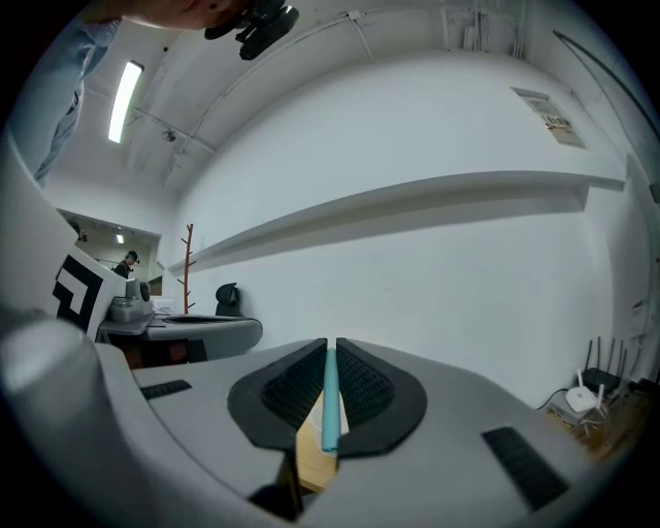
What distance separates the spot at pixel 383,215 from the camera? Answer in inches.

29.2 in

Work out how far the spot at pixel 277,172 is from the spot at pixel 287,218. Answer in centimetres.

35.8 cm

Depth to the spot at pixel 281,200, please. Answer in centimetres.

83.9 cm

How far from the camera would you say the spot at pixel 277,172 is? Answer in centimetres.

90.3 cm

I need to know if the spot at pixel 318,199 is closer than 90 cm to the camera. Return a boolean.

true

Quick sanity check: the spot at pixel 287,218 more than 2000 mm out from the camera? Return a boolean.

false

